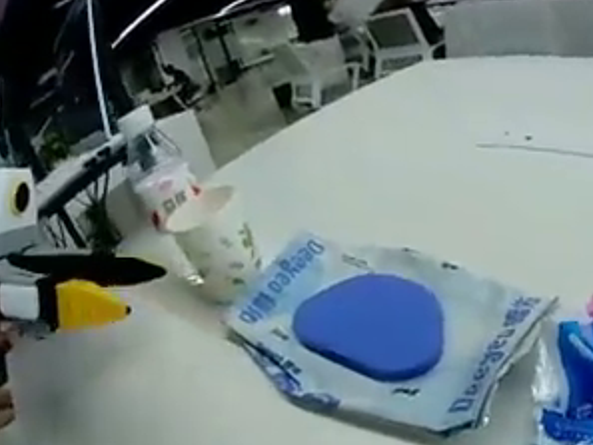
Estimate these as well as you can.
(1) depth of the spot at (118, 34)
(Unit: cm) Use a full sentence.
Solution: The estimated depth of the spot at (118, 34) from the camera is 486.0 cm.
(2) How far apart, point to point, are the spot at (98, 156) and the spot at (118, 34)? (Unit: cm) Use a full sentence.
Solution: Measured point to point, the spot at (98, 156) and the spot at (118, 34) are 542.3 cm apart.
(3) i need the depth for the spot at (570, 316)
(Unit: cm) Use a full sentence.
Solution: From the look of it, the spot at (570, 316) is 20.4 cm from the camera.
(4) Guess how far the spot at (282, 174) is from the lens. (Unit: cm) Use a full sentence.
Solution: Measured from the camera, the spot at (282, 174) is 59.7 cm away.
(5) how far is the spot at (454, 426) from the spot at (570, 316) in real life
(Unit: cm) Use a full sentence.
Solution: The distance from the spot at (570, 316) to the spot at (454, 426) is 10.8 cm.
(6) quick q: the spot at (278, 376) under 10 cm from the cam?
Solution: nope
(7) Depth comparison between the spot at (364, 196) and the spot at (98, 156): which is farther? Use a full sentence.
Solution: Of the two, the spot at (364, 196) and the spot at (98, 156), the farther is the spot at (98, 156).
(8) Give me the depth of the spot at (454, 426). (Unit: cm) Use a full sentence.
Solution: Measured from the camera, the spot at (454, 426) is 16.2 cm away.
